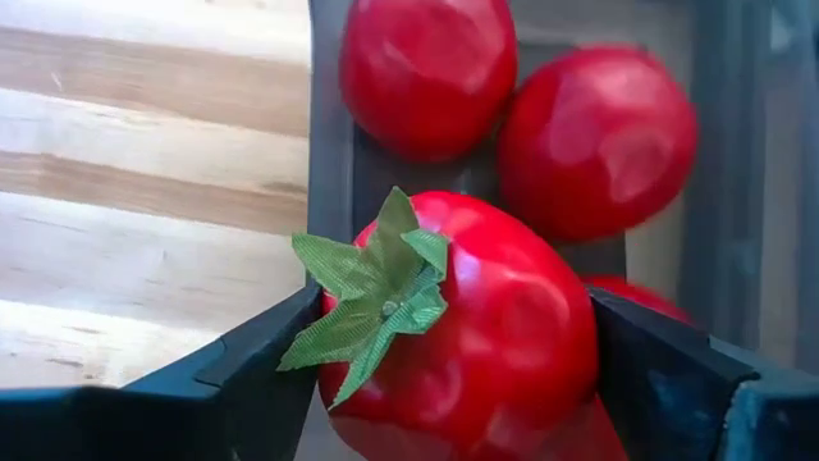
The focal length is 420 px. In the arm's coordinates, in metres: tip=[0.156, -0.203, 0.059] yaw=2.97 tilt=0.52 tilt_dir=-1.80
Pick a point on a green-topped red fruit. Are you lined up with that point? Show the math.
Green-topped red fruit: pixel (451, 343)
Where the gripper would land: (457, 302)
Offset right in the picture ≈ -0.005 m
Offset up in the picture ≈ -0.008 m
Picture right, in the arm's axes = (cos(yaw), sin(yaw)) = (cos(2.97), sin(2.97)) = (-0.985, 0.171)
Picture up, in the arm's axes = (-sin(yaw), cos(yaw)) = (-0.171, -0.985)
Move = offset right × picture right + offset up × picture up = -0.005 × (-0.985, 0.171) + (-0.008) × (-0.171, -0.985) = (0.006, 0.007) m
New position = tip + move = (0.156, -0.203) + (0.006, 0.007) = (0.162, -0.196) m
Distance to move = √(0.006² + 0.007²) = 0.009 m
Lined up (within 0.02 m)? 0.009 < 0.02, so yes
